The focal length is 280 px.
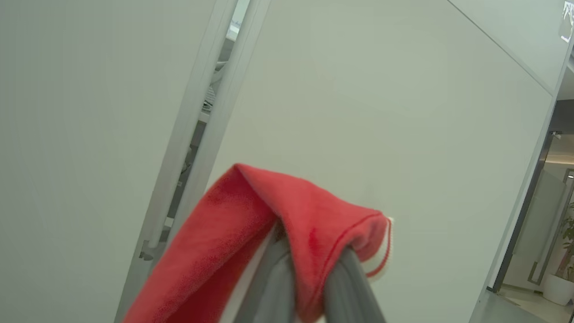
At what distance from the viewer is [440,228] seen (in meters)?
0.754

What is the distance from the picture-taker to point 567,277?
10.228ft

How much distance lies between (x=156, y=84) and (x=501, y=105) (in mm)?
885

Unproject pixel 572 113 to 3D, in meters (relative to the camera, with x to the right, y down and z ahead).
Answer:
(3.599, -0.621, 3.319)

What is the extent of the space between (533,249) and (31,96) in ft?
15.397

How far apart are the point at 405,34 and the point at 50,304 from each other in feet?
2.913

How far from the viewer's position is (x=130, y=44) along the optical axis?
483mm

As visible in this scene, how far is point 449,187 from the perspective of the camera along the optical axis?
0.749 metres

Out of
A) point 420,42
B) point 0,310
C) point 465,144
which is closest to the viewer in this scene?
point 0,310

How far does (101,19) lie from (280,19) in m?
0.301

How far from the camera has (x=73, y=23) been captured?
45.3cm

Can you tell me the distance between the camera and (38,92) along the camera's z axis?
44.7cm

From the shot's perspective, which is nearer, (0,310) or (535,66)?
(0,310)

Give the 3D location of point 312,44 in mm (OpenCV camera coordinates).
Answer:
(51, -235, 579)

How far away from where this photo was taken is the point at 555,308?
9.330 feet

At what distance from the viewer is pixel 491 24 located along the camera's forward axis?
2.411 ft

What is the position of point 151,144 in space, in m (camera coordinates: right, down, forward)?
(-0.241, -0.030, 0.511)

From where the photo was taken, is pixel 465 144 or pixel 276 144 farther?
pixel 465 144

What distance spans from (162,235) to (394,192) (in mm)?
528

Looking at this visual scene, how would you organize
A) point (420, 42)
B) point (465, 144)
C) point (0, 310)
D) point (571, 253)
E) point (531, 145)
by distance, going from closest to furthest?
1. point (0, 310)
2. point (420, 42)
3. point (465, 144)
4. point (531, 145)
5. point (571, 253)

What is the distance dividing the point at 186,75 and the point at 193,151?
0.137 meters

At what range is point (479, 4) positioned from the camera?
0.712 metres

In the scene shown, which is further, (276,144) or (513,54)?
(513,54)
